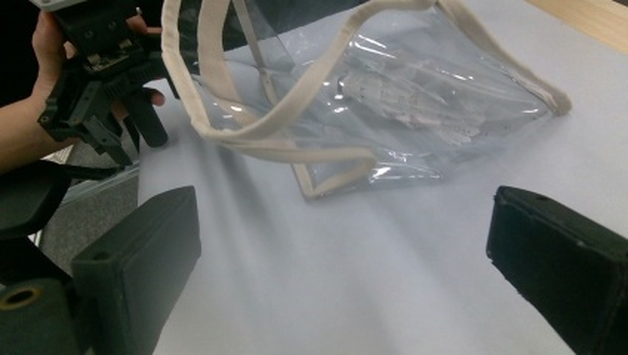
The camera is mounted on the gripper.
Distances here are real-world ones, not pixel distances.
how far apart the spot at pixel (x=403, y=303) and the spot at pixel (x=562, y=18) I get 40.7 centimetres.
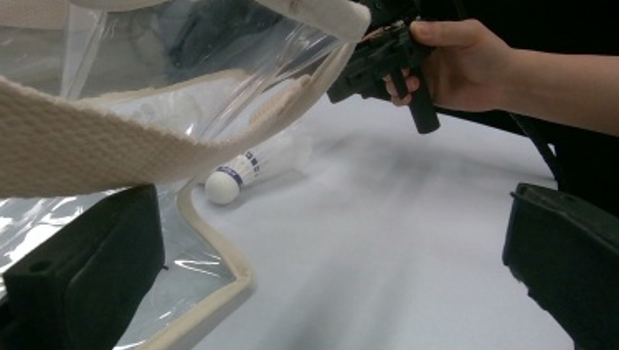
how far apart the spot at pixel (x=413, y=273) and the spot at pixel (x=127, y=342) I get 17.0 centimetres.
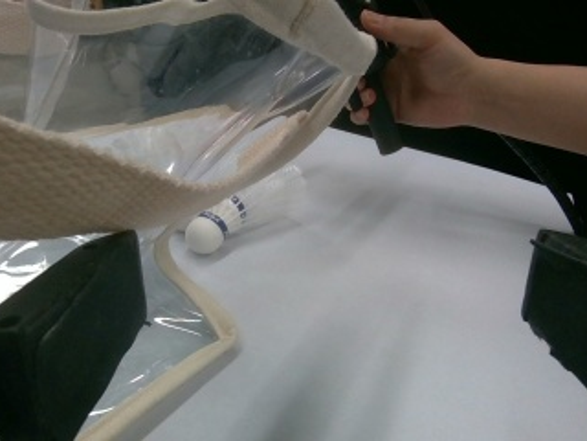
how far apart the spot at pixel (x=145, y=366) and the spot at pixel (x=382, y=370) I get 11.5 centimetres.
